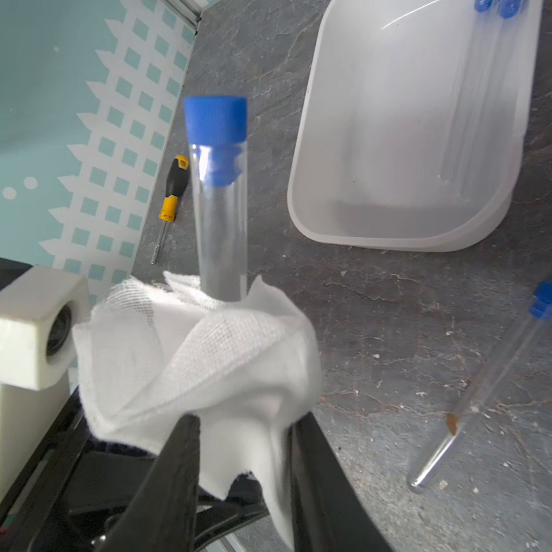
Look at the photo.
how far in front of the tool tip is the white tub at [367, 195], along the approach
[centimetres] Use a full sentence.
The fingertips would draw level with the white tub at [367, 195] after a forward move of 24.0 cm.

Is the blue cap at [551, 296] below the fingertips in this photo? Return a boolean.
False.

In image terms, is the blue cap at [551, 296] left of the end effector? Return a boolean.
false

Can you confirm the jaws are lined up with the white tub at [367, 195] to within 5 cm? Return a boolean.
false

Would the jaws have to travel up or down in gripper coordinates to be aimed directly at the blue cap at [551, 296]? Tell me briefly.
Shift down.

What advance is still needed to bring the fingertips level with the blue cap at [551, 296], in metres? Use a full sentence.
The remaining forward travel before the fingers are even with the blue cap at [551, 296] is 0.106 m.

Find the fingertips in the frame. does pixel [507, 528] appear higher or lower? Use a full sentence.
In the frame, pixel [507, 528] appears lower than the fingertips.

